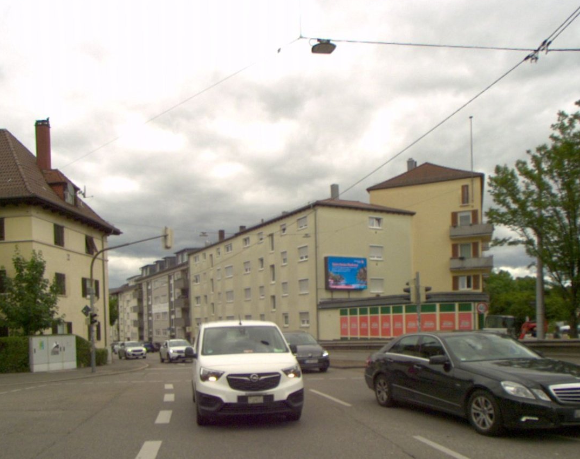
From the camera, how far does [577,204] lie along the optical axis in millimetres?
21118

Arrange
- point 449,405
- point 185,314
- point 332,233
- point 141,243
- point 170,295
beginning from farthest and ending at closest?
point 170,295
point 185,314
point 332,233
point 141,243
point 449,405

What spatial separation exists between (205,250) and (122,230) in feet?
93.1

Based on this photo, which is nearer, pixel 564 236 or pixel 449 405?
pixel 449 405

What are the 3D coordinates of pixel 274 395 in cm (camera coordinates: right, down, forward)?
(-27, 276, 793)

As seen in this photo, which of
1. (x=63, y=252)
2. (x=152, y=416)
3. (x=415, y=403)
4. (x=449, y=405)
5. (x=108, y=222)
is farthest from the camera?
(x=108, y=222)

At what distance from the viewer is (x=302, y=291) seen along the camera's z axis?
4427 centimetres

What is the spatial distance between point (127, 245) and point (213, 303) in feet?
135

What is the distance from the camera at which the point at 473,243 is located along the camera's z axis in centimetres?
4610

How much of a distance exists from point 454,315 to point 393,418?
25.0m

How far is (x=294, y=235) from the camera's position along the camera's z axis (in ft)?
151

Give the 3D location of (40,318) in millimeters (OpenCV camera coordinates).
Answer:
(-11981, 4132, 22340)

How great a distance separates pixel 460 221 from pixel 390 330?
1688 cm

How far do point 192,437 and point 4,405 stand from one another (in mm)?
7770

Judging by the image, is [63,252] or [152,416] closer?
[152,416]

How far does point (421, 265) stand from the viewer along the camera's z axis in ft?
155

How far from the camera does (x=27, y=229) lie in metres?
26.2

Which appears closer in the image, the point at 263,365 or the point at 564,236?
the point at 263,365

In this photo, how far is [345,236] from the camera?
144 ft

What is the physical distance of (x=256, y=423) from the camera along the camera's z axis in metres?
8.20

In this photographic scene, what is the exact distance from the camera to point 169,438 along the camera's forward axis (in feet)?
23.9

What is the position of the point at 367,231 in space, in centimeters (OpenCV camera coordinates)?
(668, 39, 4520)

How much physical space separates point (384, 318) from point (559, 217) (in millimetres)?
15560
